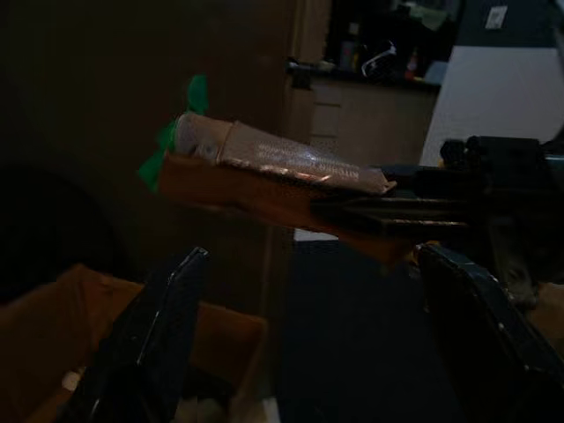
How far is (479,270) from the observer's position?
0.085 metres

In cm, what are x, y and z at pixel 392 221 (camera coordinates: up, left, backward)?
(-0.6, -4.5, -15.0)

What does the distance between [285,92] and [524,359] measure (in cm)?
58.2

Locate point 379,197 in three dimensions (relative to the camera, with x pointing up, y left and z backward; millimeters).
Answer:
(4, -40, -152)

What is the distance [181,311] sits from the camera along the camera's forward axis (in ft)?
0.274

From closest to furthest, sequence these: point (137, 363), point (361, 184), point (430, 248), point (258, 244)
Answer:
1. point (137, 363)
2. point (430, 248)
3. point (361, 184)
4. point (258, 244)

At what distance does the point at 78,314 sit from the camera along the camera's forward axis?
0.533 meters

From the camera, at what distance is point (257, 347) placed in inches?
18.31

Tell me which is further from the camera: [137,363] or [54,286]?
[54,286]

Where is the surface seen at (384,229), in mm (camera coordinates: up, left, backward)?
(-10, -41, -151)

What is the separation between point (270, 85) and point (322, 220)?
1.556ft

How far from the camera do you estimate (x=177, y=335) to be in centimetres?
8.1

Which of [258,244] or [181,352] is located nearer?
[181,352]

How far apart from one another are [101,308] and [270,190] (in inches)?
19.39

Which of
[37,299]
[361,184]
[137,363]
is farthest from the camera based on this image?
[37,299]

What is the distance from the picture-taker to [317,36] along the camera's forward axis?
0.583 metres

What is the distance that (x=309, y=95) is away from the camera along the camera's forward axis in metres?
0.629

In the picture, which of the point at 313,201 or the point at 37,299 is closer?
the point at 313,201

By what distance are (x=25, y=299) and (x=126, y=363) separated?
49.4 cm

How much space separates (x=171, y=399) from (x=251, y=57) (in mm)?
563

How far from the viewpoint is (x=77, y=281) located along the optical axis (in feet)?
1.699

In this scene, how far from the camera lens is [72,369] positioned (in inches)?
21.38
